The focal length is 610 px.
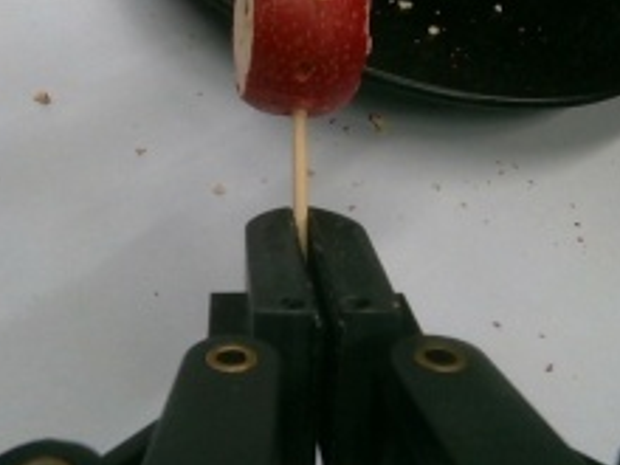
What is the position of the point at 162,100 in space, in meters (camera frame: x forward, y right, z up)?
(0.172, -0.043, 0.038)

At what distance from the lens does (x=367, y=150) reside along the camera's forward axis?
0.594ft

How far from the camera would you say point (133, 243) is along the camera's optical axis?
0.474 feet

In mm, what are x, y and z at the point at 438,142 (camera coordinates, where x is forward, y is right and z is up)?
(190, 38, 27)

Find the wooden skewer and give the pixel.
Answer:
(297, 176)

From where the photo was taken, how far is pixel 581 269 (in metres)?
0.176

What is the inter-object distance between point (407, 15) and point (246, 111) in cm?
6.7

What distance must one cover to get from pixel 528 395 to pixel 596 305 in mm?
36

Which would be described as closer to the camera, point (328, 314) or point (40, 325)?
point (328, 314)

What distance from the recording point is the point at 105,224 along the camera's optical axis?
5.74 inches

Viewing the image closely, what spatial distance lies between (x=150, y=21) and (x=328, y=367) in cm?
14.9

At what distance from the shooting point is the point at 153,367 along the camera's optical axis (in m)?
0.130

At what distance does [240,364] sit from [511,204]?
0.132m

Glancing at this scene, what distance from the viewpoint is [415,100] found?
0.649 feet

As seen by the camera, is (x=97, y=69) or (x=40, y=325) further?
(x=97, y=69)

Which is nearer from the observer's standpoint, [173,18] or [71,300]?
[71,300]

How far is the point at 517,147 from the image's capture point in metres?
0.197

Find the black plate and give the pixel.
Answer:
(570, 15)

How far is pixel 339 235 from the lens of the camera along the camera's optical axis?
93 mm
